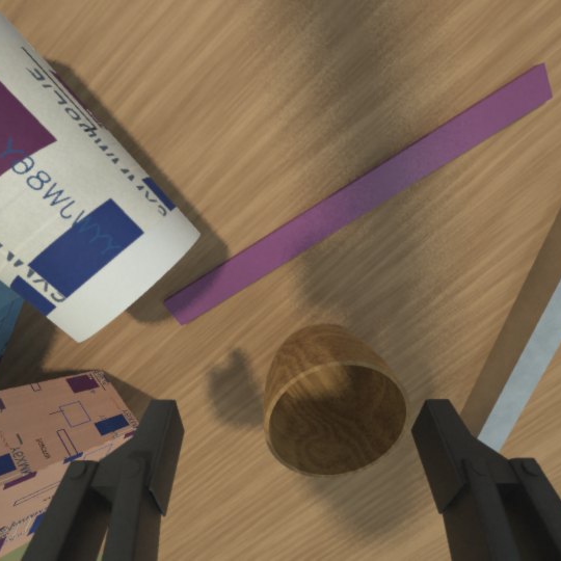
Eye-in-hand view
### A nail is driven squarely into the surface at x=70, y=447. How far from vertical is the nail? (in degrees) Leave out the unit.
90

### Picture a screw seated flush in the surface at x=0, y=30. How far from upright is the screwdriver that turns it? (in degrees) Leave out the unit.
77

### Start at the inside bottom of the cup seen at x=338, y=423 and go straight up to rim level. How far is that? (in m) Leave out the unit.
0.046

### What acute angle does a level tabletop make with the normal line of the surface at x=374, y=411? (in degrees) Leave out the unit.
8

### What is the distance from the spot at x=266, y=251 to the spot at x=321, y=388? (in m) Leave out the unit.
0.096

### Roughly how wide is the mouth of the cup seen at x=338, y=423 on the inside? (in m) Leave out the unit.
0.068

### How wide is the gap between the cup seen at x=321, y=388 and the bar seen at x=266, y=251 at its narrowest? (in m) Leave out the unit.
0.038

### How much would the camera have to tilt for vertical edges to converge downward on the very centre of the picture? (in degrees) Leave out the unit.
22

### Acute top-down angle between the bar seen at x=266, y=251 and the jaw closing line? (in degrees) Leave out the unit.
32

